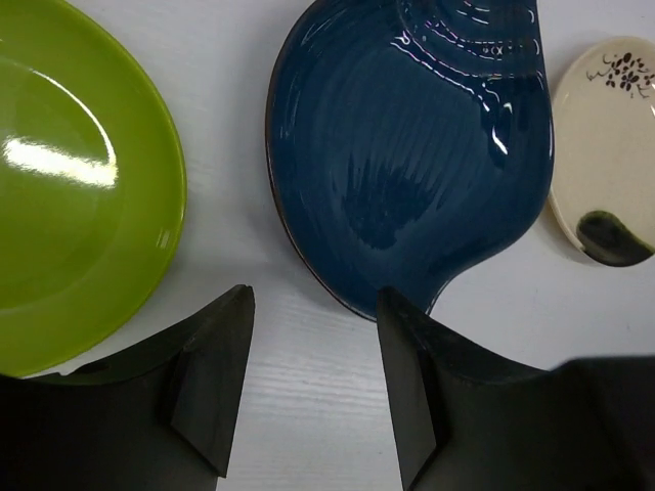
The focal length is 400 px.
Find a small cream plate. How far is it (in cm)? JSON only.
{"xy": [608, 153], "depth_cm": 27.8}
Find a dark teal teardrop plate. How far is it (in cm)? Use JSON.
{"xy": [409, 153], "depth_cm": 20.5}
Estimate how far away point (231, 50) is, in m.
0.19
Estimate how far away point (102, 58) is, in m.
0.16
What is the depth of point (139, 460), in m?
0.07
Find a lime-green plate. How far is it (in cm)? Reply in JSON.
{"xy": [72, 184], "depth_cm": 16.3}
